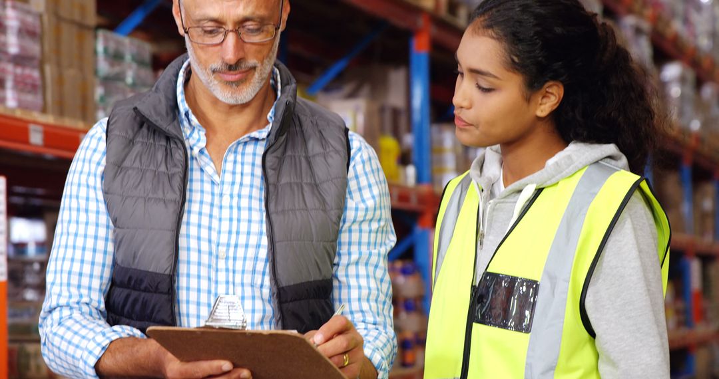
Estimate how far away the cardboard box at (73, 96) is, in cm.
273.4
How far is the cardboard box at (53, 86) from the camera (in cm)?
266.4
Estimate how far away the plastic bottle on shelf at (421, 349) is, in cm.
437.9
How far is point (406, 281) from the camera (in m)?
4.332
